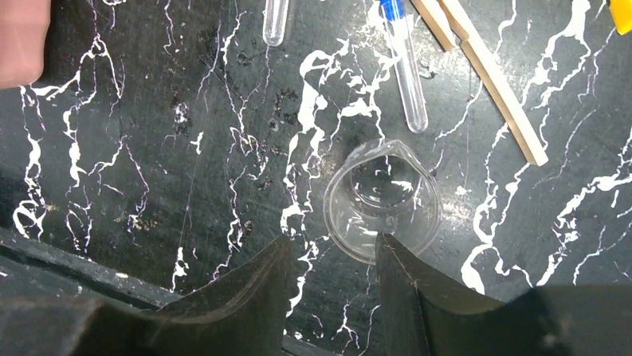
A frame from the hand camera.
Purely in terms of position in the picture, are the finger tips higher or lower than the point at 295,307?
higher
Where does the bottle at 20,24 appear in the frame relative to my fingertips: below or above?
above
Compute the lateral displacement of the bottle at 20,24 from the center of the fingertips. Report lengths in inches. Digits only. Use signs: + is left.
7.0
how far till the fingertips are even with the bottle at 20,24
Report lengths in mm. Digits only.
127
